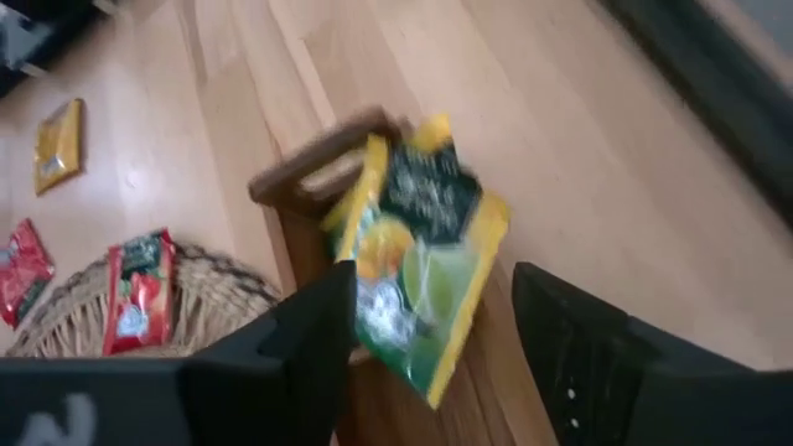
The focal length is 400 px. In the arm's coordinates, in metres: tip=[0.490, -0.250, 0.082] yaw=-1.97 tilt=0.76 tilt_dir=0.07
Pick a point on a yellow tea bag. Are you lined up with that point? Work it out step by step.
Yellow tea bag: pixel (419, 253)
Where the gripper would land if lowered vertically: (455, 296)
Offset right in the picture ~ -0.011 m
Offset up in the picture ~ 0.015 m
Picture right, in the arm's axes = (cos(yaw), sin(yaw)) = (cos(-1.97), sin(-1.97)) = (-0.389, -0.921)
Picture up, in the arm's axes = (-sin(yaw), cos(yaw)) = (0.921, -0.389)
Move = offset right * picture right + offset up * picture up = -0.011 * (-0.389, -0.921) + 0.015 * (0.921, -0.389) = (0.018, 0.004) m
New position = tip + move = (0.490, -0.250) + (0.018, 0.004) = (0.508, -0.246) m
Distance to move = sqrt(0.018**2 + 0.004**2) = 0.018 m
Lined up (within 0.02 m)? 0.018 < 0.02, so yes
